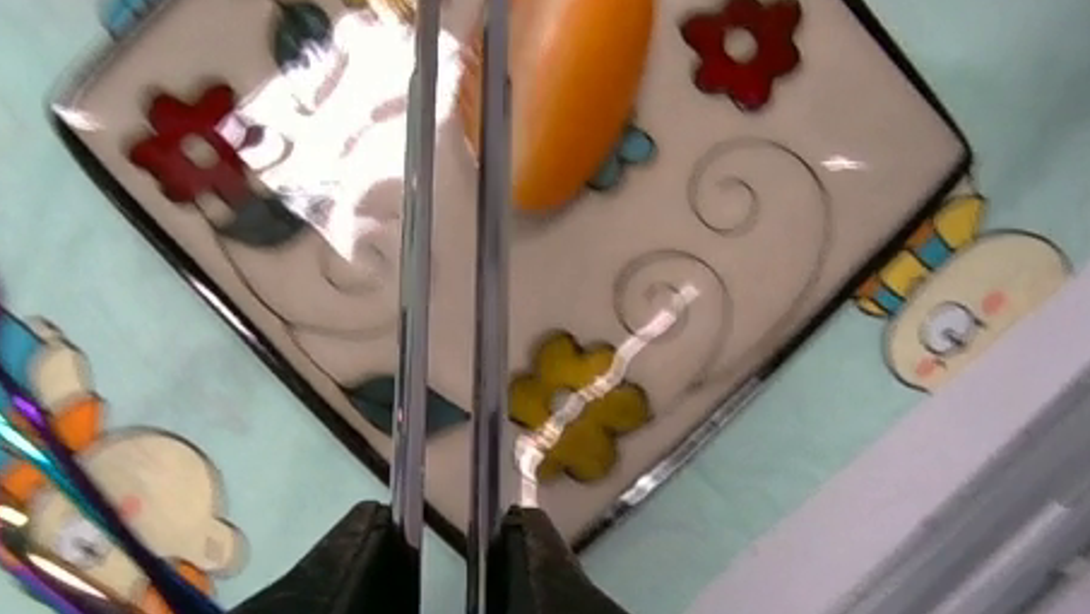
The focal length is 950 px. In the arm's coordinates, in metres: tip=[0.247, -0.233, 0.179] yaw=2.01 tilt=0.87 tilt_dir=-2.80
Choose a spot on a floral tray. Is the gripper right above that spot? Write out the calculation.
Floral tray: pixel (239, 116)
Spot straight below the gripper: (421, 463)
Gap right in the picture ≈ -0.056 m
Gap up in the picture ≈ 0.107 m
Picture right, in the arm's axes = (cos(yaw), sin(yaw)) = (cos(2.01), sin(2.01)) = (-0.425, 0.905)
Picture up, in the arm's axes = (-sin(yaw), cos(yaw)) = (-0.905, -0.425)
Move = gap right × picture right + gap up × picture up = -0.056 × (-0.425, 0.905) + 0.107 × (-0.905, -0.425) = (-0.073, -0.096) m
Target = tip + move = (0.247, -0.233) + (-0.073, -0.096) = (0.174, -0.329) m
Length of the move = √((-0.073)² + (-0.096)²) = 0.121 m
Lined up (within 0.02 m)? 0.121 ≥ 0.02, so no
